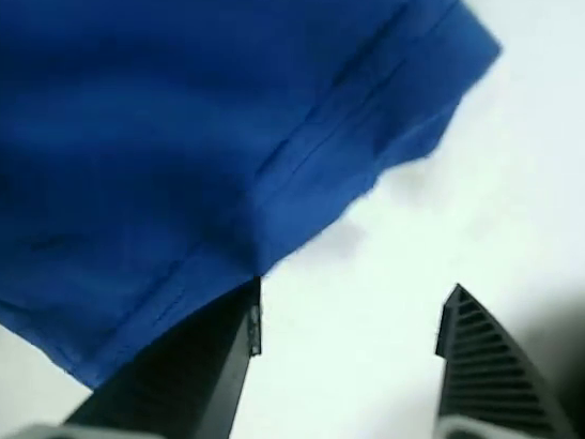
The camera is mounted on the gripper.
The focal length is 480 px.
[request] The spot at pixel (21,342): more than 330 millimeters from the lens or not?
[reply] no
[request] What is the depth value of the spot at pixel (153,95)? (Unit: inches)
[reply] That's 5.1 inches.
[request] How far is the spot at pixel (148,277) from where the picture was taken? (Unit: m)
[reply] Roughly 0.148 meters from the viewpoint.
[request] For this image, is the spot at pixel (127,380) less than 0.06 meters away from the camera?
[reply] no
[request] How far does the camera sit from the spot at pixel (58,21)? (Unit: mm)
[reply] 120 millimeters, roughly.
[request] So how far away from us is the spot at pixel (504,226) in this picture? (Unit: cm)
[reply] Looks like 14.5 centimeters.
